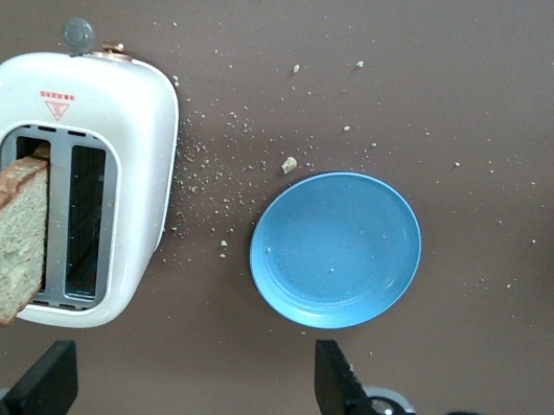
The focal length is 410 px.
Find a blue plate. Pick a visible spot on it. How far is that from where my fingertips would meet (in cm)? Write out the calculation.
Where the fingertips would meet: pixel (197, 348), depth: about 16.4 cm
Blue plate: pixel (335, 250), depth: about 48.6 cm
Ahead = object depth - fingertip depth = 48.6 - 16.4 = 32.2 cm
Right of the fingertips: about 14.5 cm
Down from the fingertips: about 0.4 cm
Total distance = sqrt(ahead^2 + right^2 + down^2) = sqrt(32.2^2 + 14.5^2 + 0.4^2) = 35.3 cm
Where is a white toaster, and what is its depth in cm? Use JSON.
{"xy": [141, 150], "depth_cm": 29.9}
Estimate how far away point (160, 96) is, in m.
0.350
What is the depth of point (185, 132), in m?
0.450
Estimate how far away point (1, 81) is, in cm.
27.9
